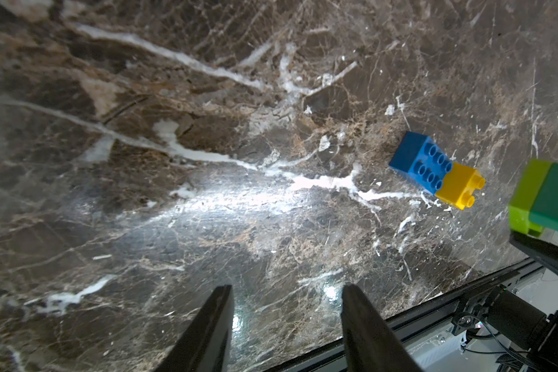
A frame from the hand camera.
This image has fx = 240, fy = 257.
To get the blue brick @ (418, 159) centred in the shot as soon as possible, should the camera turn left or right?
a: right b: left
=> a
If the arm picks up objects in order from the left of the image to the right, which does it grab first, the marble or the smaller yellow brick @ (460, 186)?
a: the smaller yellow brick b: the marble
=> b
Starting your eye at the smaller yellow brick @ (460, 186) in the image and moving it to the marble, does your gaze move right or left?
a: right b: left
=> b
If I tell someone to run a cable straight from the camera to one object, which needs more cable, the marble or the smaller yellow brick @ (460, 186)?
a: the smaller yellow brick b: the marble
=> a
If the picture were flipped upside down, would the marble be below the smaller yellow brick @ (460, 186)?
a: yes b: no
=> a
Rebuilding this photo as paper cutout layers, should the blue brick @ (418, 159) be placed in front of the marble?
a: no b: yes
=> a
